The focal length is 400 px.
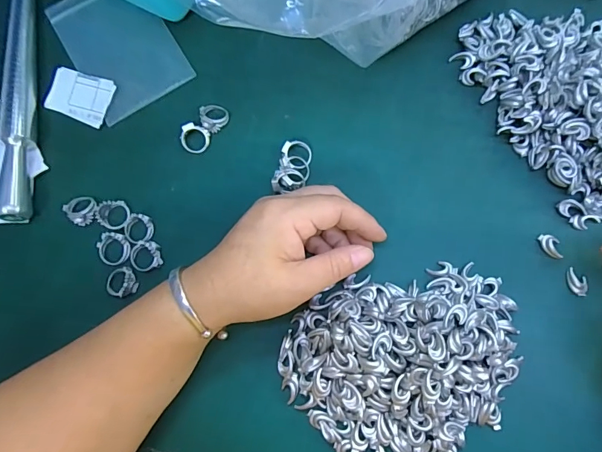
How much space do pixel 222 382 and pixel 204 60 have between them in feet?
0.829

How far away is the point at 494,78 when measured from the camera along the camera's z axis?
30.1 cm

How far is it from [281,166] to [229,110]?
0.069m

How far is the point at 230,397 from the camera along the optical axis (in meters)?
0.285

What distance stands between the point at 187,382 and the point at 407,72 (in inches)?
11.16

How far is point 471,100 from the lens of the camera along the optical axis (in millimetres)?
307

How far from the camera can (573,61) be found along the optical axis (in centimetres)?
28.1

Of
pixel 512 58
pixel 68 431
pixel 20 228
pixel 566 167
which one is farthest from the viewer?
pixel 20 228

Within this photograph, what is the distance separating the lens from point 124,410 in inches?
9.67

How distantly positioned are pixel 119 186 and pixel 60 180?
5.1 cm

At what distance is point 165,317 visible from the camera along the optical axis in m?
0.243

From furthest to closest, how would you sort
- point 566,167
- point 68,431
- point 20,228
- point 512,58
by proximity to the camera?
point 20,228, point 512,58, point 566,167, point 68,431

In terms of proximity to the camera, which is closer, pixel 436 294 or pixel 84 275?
pixel 436 294

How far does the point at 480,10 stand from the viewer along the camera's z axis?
32.0 centimetres

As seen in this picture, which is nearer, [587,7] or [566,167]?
[566,167]

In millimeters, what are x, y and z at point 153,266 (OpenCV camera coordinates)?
(-106, 32, 316)

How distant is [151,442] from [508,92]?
0.363 m

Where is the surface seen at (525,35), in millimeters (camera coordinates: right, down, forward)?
(172, -143, 295)

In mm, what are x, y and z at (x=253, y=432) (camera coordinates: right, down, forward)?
(-31, 144, 276)

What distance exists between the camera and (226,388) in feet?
0.941

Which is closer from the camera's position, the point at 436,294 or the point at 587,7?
the point at 436,294

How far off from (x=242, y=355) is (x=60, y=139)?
22.9 cm

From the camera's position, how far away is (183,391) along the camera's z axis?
0.290 metres
